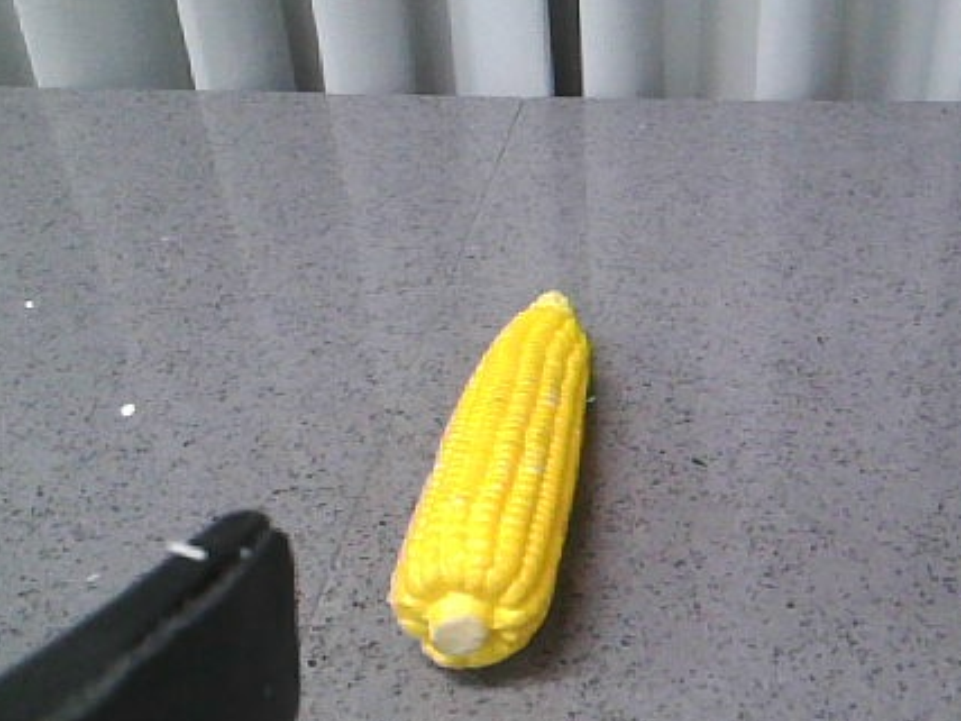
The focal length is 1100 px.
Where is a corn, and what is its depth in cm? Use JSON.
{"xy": [472, 580], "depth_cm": 31.4}
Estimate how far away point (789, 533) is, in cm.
38.8
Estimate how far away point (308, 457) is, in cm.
42.6
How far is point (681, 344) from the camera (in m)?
0.488
